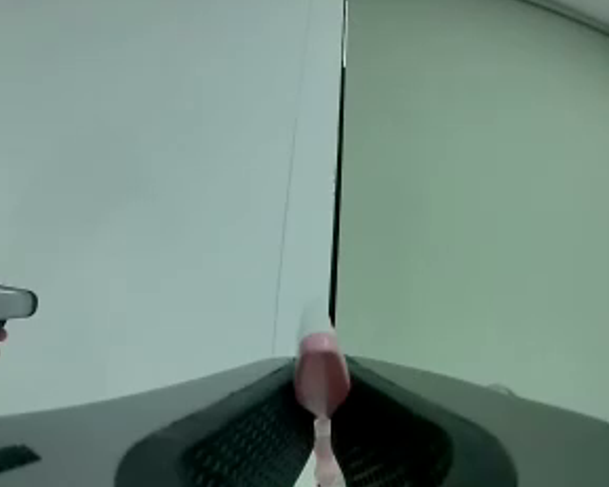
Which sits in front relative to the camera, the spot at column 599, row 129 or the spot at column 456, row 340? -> the spot at column 456, row 340
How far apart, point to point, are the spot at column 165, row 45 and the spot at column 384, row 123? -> 652 mm
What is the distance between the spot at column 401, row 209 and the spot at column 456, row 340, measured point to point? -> 378 mm
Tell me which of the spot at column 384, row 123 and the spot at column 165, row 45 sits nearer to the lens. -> the spot at column 165, row 45
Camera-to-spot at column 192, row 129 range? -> 661 mm
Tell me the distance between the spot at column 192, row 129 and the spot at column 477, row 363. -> 916 mm
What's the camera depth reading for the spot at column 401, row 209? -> 829 mm
